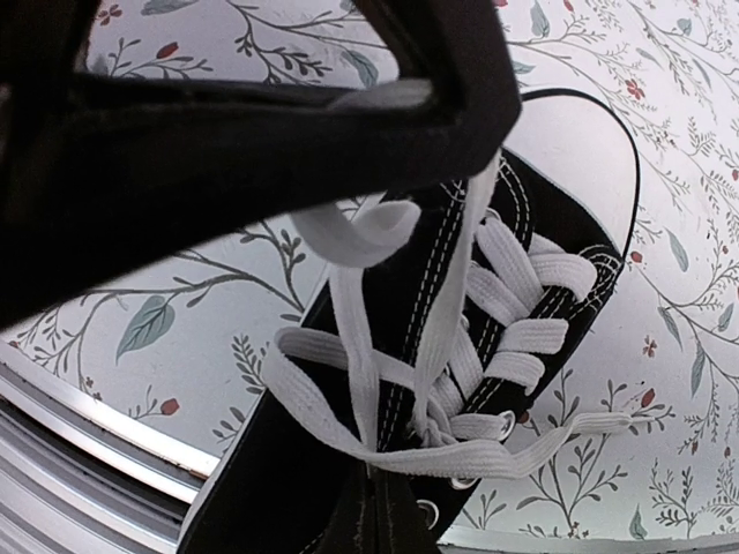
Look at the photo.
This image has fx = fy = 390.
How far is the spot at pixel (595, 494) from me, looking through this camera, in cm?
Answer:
14.9 centimeters.
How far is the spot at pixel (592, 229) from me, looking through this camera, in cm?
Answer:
11.1 centimeters.
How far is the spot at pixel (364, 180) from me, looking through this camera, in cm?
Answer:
4.5 centimeters.
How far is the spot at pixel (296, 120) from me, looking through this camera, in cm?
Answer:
4.0 centimeters.
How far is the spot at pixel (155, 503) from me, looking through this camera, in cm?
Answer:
12.8 centimeters.
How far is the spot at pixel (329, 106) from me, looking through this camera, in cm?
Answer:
4.5 centimeters.
